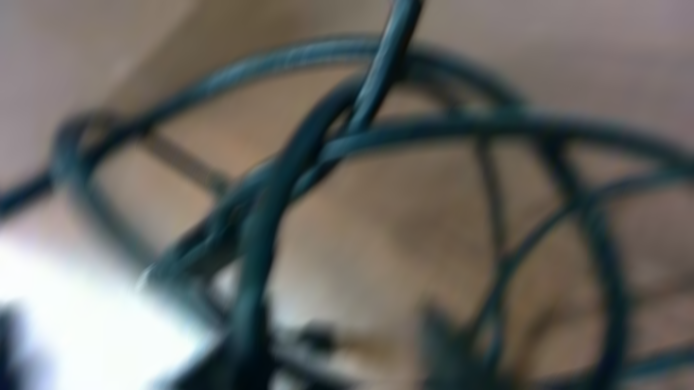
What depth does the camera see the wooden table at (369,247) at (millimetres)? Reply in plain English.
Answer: Seen from the camera, the wooden table at (369,247) lies at a depth of 226 mm.
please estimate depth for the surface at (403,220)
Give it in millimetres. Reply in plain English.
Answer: The distance between the lens and the surface at (403,220) is 224 mm.
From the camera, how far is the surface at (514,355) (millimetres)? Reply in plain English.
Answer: The surface at (514,355) has a depth from the camera of 158 mm.
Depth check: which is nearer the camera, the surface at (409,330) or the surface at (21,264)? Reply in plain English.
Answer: Weighing the surface at (409,330) against the surface at (21,264) for camera distance, the nearer is the surface at (409,330).
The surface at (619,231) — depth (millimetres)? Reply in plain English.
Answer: The surface at (619,231) appears at a camera distance of 164 mm.
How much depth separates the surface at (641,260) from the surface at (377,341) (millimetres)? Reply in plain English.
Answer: The difference in camera distance, the surface at (377,341) minus the surface at (641,260), is 38 mm.
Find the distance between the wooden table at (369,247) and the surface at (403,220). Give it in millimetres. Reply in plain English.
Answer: The estimated distance from the surface at (403,220) to the wooden table at (369,247) is 28 mm.
